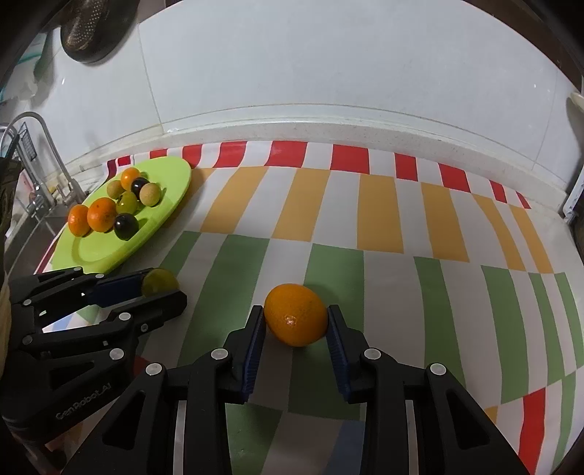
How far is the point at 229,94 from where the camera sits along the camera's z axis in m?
0.225

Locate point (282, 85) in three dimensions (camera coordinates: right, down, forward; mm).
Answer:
(-15, -194, 211)

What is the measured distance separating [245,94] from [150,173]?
164 mm

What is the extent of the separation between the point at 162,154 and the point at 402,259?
13.50 inches

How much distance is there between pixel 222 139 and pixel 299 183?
0.138 meters

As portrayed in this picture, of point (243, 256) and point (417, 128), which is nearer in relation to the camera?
point (243, 256)

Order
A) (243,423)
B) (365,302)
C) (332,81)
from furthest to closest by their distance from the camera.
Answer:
(332,81), (365,302), (243,423)

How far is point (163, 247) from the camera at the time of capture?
175 millimetres

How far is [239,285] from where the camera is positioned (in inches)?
5.80

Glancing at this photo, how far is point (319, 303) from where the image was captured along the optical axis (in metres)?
0.109

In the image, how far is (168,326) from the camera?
0.128 meters

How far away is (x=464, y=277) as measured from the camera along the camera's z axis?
5.41 inches

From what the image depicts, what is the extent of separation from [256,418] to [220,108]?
1.057 feet

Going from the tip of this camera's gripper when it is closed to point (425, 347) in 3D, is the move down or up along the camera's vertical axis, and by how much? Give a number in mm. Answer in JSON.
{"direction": "down", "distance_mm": 21}

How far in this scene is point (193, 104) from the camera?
9.35 inches

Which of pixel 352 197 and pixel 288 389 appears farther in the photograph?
pixel 352 197

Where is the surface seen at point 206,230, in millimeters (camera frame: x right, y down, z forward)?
(-77, -19, 184)

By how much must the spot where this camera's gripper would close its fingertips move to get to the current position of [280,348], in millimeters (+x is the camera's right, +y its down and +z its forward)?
(-9, 19, -10)

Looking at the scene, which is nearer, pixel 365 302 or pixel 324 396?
pixel 324 396

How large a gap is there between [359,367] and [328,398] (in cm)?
4.4

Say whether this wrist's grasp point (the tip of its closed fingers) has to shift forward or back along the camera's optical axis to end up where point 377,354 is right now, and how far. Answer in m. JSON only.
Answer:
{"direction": "back", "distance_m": 0.053}

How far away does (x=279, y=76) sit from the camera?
202 millimetres

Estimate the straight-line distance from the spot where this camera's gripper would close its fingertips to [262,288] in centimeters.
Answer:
3.0

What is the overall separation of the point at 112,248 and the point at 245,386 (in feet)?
0.670

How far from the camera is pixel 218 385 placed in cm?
6.5

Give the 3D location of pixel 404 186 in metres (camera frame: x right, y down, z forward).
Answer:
(0.115, -0.067, 0.209)

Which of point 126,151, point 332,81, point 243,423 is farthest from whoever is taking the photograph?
point 126,151
